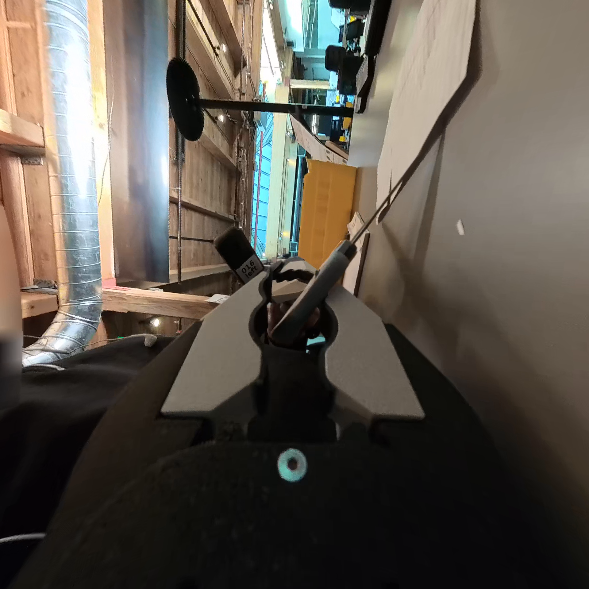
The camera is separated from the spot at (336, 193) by 501 millimetres.
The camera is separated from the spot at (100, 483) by 50 millimetres.
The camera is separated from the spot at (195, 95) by 1581 millimetres.
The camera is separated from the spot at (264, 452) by 52 millimetres.
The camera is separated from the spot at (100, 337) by 2259 millimetres.
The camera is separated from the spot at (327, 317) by 103 millimetres.
